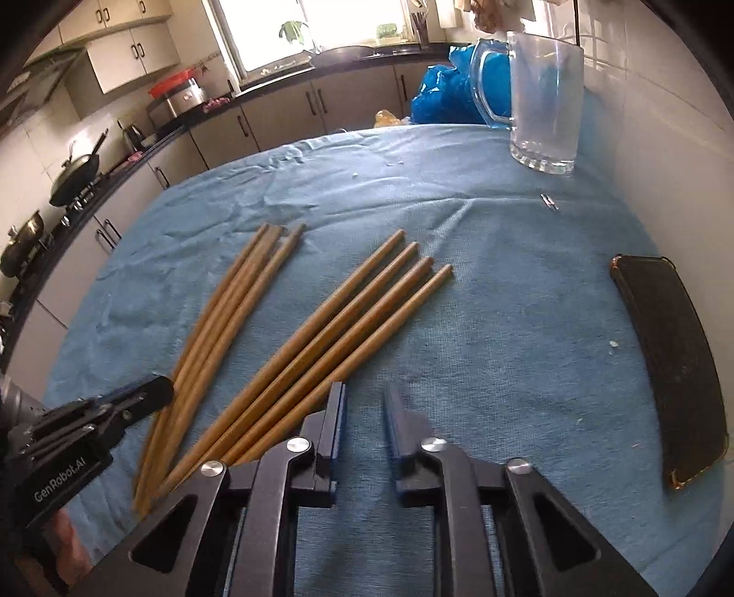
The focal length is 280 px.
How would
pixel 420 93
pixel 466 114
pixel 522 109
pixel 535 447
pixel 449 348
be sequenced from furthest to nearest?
1. pixel 420 93
2. pixel 466 114
3. pixel 522 109
4. pixel 449 348
5. pixel 535 447

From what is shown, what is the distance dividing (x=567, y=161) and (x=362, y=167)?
8.87 inches

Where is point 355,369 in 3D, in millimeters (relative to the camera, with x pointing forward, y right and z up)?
(139, -3, -26)

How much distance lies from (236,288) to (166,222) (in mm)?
255

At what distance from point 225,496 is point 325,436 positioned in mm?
39

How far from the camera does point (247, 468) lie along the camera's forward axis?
0.073 m

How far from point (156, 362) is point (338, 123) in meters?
1.294

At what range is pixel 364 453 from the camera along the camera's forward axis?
11.6cm

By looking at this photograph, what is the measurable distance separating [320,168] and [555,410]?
1.005 feet

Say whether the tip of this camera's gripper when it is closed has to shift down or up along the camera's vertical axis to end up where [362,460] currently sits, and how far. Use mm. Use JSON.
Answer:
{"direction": "down", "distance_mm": 27}

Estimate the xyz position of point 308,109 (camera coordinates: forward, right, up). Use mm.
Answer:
(1015, -245, 950)

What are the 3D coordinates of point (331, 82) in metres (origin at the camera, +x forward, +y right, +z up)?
(0.903, -0.130, 1.017)

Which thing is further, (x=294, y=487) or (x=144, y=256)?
(x=144, y=256)

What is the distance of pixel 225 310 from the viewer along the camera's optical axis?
6.85 inches

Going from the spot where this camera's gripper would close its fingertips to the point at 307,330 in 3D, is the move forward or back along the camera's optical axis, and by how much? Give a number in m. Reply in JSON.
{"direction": "forward", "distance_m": 0.024}

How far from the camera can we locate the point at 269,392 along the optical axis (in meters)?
0.136

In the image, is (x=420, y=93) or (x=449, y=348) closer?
(x=449, y=348)

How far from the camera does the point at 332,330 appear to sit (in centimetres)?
15.1

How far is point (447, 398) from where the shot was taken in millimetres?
123

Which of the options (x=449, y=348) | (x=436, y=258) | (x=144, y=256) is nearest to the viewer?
(x=449, y=348)

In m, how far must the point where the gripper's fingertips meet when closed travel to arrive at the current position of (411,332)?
0.042

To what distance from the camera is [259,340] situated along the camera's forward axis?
0.162 meters

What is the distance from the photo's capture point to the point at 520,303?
14.2 cm

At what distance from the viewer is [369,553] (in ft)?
0.289

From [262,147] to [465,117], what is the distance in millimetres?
1141

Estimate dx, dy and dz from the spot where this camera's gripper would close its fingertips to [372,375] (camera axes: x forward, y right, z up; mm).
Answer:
(7, 4, 8)

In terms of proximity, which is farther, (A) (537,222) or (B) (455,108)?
(B) (455,108)
